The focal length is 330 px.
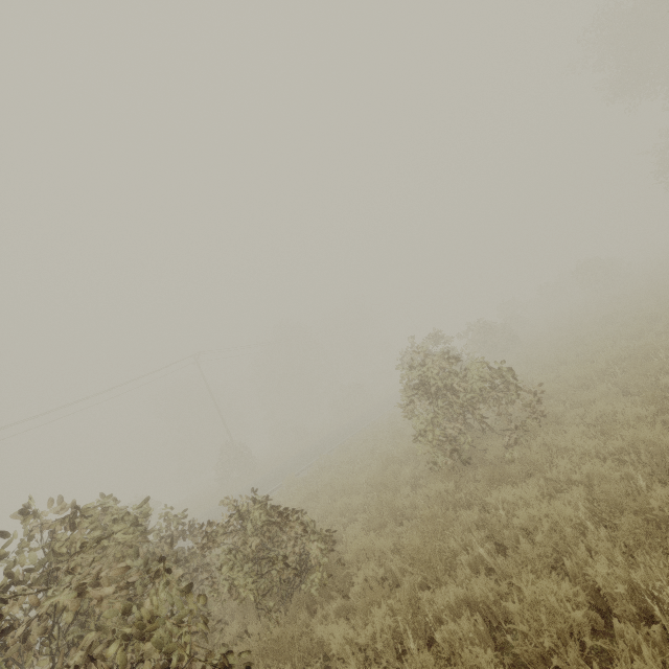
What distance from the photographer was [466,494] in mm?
6418

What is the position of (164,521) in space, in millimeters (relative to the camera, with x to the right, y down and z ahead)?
(-3551, 3900, 6992)

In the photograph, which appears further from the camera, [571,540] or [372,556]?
[372,556]

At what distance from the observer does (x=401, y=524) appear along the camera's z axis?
23.7 ft

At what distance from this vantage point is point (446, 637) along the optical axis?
11.4ft

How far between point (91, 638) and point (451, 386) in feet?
23.5

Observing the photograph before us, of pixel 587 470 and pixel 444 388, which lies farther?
pixel 444 388

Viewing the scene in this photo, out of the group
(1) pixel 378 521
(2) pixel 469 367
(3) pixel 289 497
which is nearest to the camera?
(1) pixel 378 521

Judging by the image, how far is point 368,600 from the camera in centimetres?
453

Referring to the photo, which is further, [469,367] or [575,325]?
[575,325]

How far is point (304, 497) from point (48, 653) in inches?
311

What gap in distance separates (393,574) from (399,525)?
191 cm

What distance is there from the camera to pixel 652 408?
18.4 ft

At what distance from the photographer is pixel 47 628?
3916 mm

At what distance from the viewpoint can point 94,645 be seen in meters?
3.72

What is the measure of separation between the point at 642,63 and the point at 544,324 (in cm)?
1704

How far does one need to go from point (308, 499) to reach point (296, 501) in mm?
454

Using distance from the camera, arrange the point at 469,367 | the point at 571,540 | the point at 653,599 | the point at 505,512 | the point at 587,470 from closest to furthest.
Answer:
1. the point at 653,599
2. the point at 571,540
3. the point at 587,470
4. the point at 505,512
5. the point at 469,367

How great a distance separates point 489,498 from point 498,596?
76.5 inches

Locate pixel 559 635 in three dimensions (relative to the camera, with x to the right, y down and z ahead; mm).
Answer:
(2052, 2737, 3047)

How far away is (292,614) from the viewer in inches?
214
